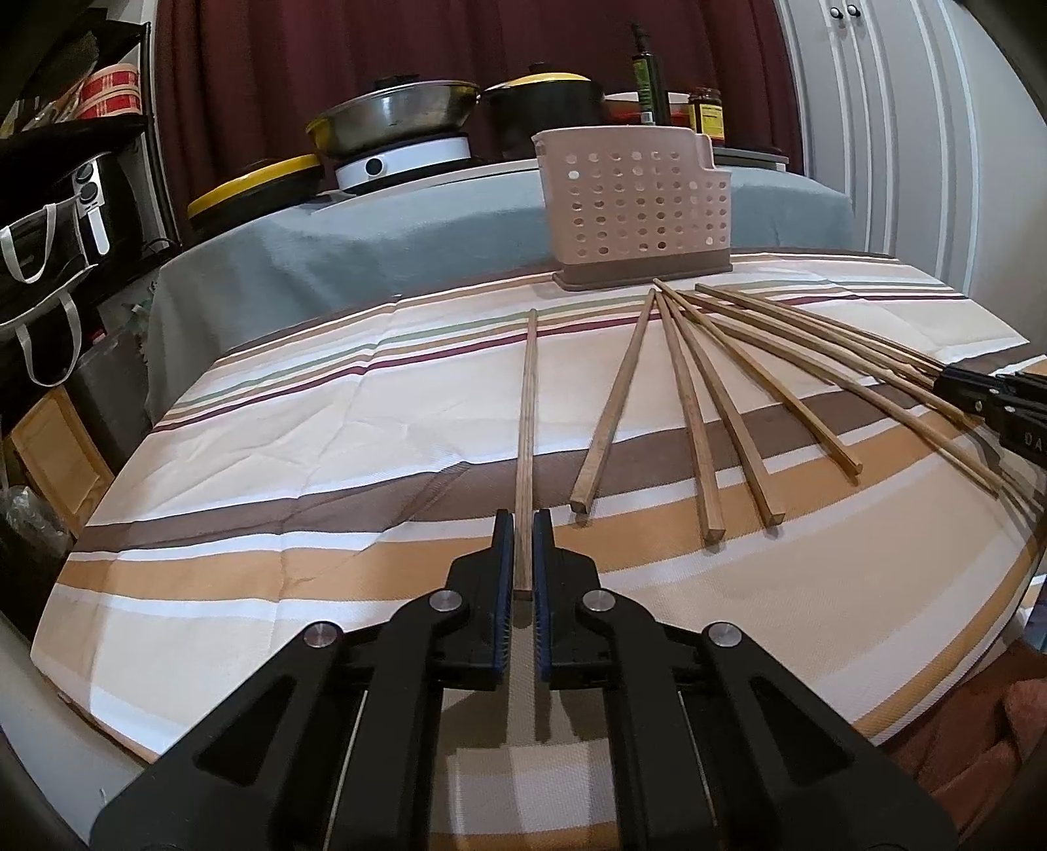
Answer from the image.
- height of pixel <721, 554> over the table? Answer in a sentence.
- Measured up from the table, pixel <721, 554> is at 0.000 meters.
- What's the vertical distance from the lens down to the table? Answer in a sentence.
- The camera is 0.114 meters above the table.
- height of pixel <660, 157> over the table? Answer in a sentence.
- Relative to the table, the height of pixel <660, 157> is 0.118 meters.
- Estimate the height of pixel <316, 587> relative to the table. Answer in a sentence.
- Relative to the table, the height of pixel <316, 587> is 0.000 meters.
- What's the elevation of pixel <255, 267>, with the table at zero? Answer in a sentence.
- Measured up from the table, pixel <255, 267> is at 0.081 meters.
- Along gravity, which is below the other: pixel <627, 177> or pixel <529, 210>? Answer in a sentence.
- The one that's lower is pixel <529, 210>.
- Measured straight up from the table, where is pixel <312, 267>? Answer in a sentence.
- Measured up from the table, pixel <312, 267> is at 0.048 meters.
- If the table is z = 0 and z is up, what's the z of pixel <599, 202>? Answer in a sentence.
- Measured up from the table, pixel <599, 202> is at 0.078 meters.
